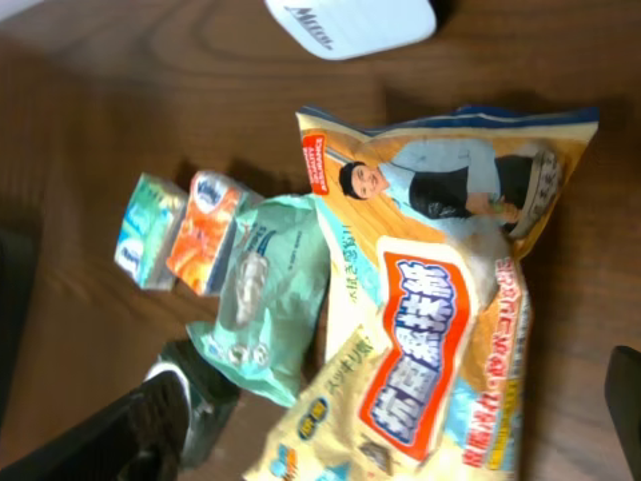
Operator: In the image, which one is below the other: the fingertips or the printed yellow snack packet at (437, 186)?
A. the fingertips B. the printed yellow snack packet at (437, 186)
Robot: A. the fingertips
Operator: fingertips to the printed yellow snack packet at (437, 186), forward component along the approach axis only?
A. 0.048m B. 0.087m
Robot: B. 0.087m
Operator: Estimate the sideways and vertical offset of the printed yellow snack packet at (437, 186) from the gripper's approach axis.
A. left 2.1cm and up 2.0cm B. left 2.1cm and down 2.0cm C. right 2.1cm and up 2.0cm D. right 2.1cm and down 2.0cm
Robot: C. right 2.1cm and up 2.0cm
